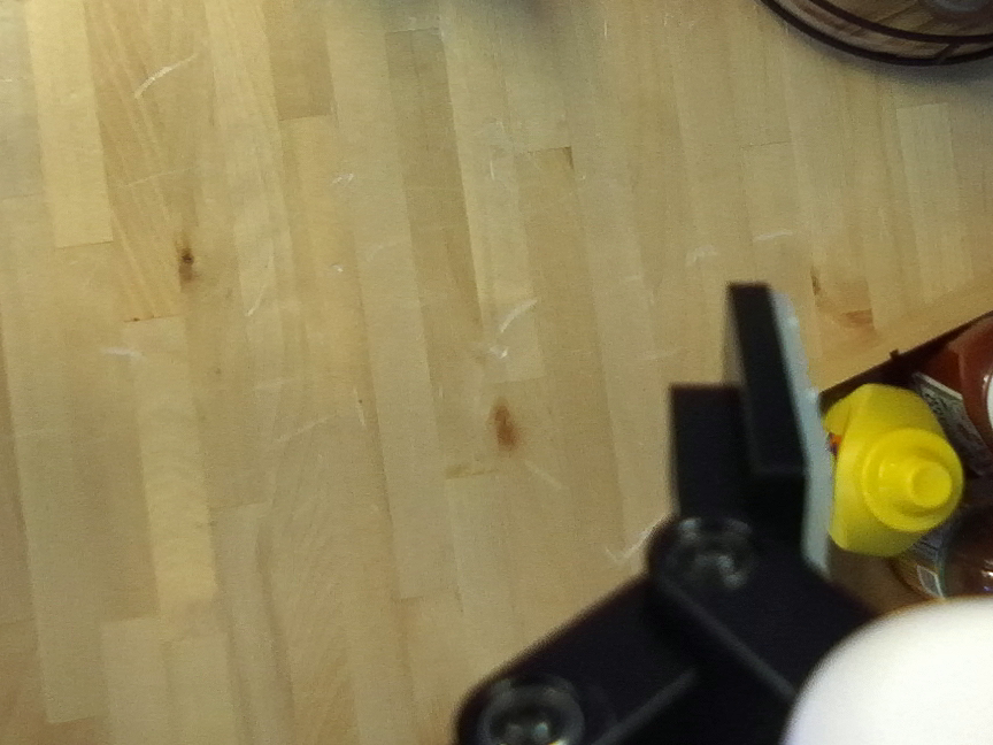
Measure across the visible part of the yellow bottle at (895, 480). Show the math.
True span ≈ 6.8 cm
Edges: (892, 387), (899, 554)
Span in the image = √((899 − 892)² + (554 − 387)²) = 167 px
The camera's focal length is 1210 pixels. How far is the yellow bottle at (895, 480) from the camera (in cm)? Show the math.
Depth = focal length × true span ÷ span in the image = 1210 × 6.8 ÷ 167 = 49.3 cm
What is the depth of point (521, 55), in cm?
60.7
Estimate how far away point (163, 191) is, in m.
0.588
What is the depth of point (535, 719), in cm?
10.3
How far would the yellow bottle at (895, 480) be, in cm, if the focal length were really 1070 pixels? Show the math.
Depth = focal length × true span ÷ span in the image = 1070 × 6.8 ÷ 167 = 43.6 cm
